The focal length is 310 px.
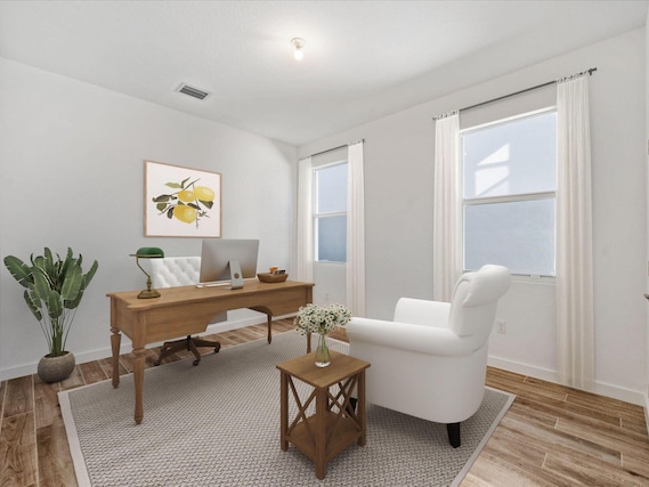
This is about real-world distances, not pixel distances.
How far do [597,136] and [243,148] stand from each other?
13.0 ft

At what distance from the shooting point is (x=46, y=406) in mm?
2279

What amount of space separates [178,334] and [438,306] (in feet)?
6.32

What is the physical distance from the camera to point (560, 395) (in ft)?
7.71

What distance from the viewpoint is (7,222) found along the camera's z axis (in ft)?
9.06

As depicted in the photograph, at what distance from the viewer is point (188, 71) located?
2.93m

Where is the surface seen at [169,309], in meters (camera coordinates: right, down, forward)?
(-1.07, 0.46, 2.16)

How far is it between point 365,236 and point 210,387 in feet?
8.21

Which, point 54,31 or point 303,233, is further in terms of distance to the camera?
point 303,233

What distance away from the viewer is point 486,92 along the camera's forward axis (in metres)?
3.01

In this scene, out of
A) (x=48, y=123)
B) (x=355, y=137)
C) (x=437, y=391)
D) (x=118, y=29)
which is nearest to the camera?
(x=437, y=391)

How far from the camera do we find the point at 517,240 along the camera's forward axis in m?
2.86

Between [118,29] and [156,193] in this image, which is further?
[156,193]

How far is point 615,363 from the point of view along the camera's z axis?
7.56 feet

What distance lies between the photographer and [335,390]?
2427 millimetres

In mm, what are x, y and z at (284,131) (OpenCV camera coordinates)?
(-576, -1646, 4522)

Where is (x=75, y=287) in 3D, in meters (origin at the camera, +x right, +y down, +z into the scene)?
(-2.05, 0.37, 2.59)

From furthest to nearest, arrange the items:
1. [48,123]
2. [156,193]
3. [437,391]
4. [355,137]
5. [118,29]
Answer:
[355,137] → [156,193] → [48,123] → [118,29] → [437,391]

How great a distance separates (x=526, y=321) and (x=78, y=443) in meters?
3.43

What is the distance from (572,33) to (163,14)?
304cm

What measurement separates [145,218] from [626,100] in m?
4.59

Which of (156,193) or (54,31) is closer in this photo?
(54,31)

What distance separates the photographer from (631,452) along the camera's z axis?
1.69 meters
